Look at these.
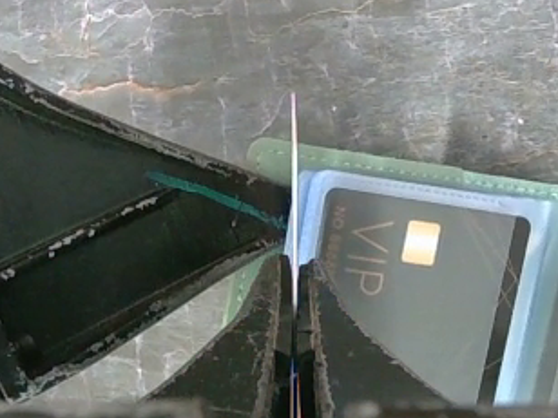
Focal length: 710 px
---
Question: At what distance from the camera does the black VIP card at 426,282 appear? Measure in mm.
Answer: 207mm

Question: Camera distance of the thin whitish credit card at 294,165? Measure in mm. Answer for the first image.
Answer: 229mm

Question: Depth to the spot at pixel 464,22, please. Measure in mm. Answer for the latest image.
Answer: 204mm

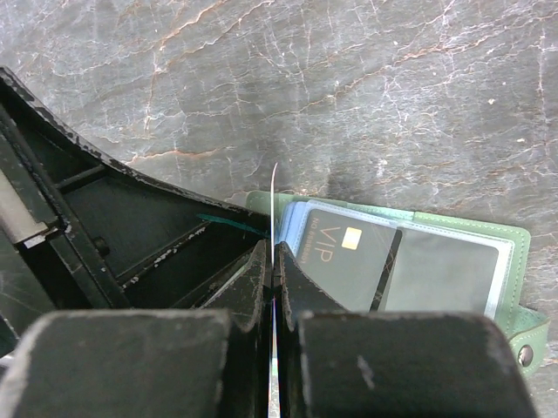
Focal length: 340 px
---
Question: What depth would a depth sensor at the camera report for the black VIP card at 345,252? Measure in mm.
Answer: 208mm

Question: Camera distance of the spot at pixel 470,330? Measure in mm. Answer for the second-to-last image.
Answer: 200mm

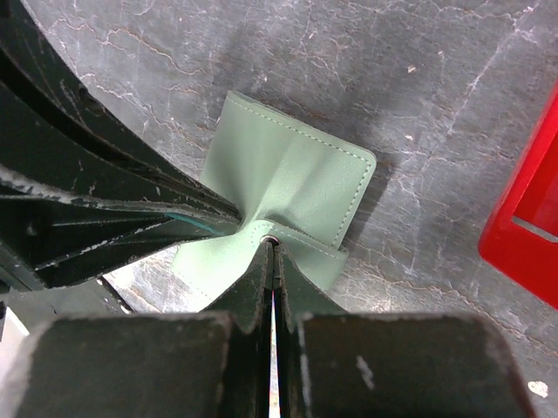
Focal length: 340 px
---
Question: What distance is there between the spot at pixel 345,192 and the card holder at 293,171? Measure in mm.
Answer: 24mm

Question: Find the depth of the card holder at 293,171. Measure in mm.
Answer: 145mm

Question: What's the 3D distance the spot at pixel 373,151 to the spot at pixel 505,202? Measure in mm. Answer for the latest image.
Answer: 56mm

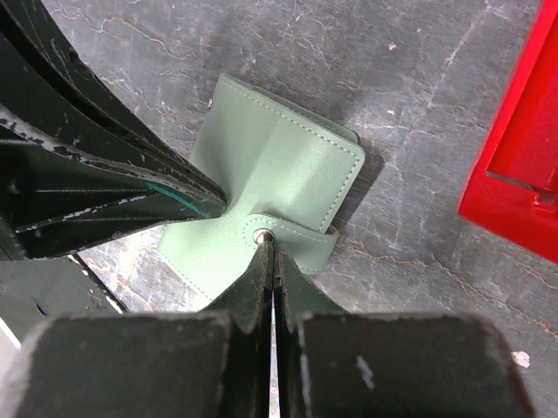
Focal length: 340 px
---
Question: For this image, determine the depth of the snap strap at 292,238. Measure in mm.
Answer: 151mm

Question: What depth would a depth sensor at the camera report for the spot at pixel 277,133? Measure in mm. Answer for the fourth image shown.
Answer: 146mm

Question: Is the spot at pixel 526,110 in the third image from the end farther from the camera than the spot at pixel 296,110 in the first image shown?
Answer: no

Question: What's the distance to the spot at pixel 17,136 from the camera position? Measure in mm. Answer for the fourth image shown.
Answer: 86mm

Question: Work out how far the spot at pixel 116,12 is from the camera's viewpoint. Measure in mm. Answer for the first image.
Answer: 271mm

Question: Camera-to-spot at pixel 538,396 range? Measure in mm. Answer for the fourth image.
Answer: 136mm

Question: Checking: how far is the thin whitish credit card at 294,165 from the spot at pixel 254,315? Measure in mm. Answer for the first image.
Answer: 121mm

